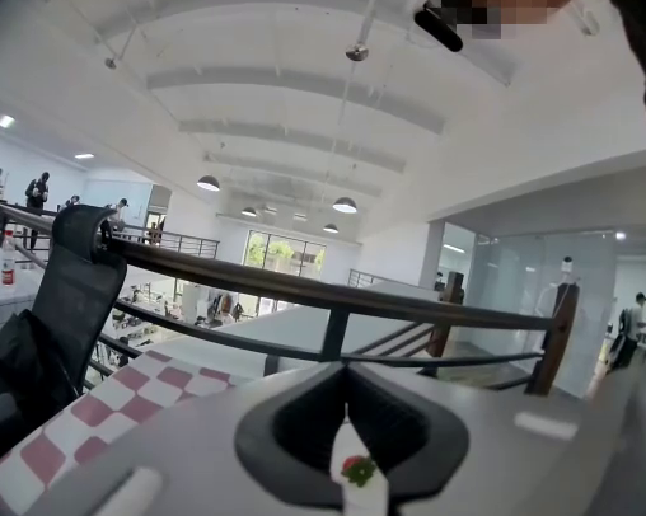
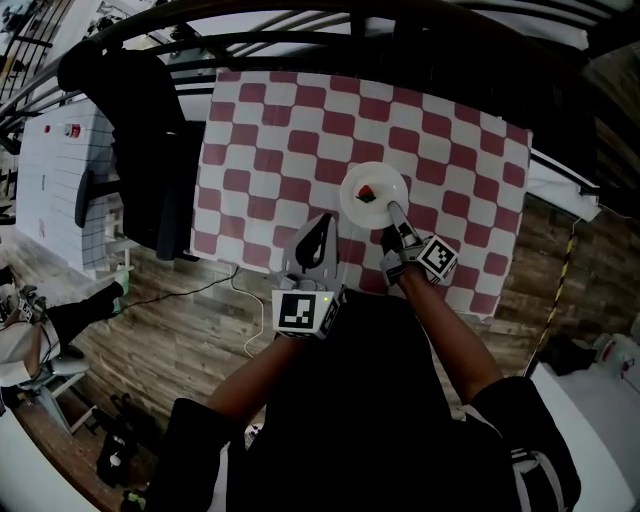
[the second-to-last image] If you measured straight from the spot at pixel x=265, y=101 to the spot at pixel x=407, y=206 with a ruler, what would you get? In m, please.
About 3.42 m.
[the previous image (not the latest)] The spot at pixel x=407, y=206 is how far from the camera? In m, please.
Depth: 3.70 m.
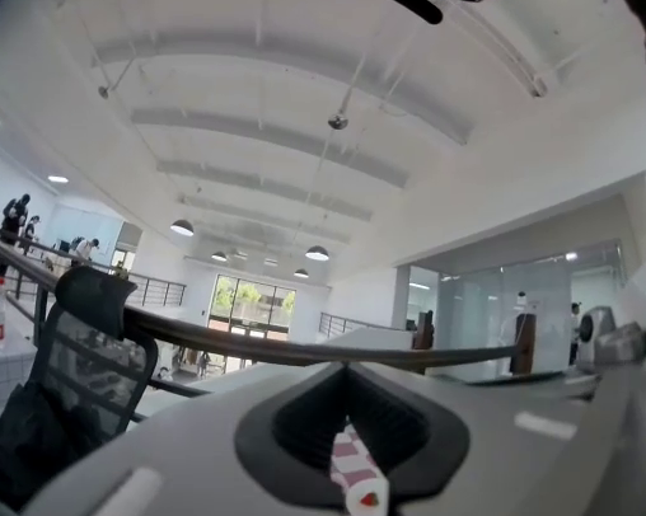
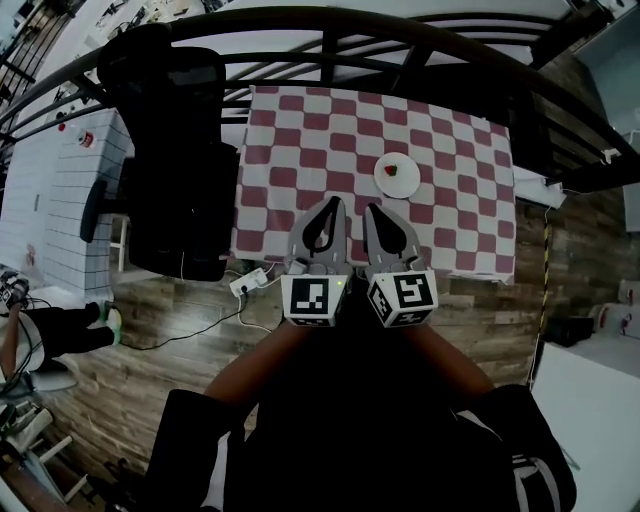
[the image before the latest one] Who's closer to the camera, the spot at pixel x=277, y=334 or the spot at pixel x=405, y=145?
The spot at pixel x=405, y=145 is in front.
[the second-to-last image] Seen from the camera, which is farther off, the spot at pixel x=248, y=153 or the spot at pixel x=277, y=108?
The spot at pixel x=248, y=153, it's more distant.
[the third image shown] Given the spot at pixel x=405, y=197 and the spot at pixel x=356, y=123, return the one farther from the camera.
The more distant is the spot at pixel x=405, y=197.
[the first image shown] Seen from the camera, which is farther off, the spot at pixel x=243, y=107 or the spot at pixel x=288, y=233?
It's the spot at pixel x=288, y=233.
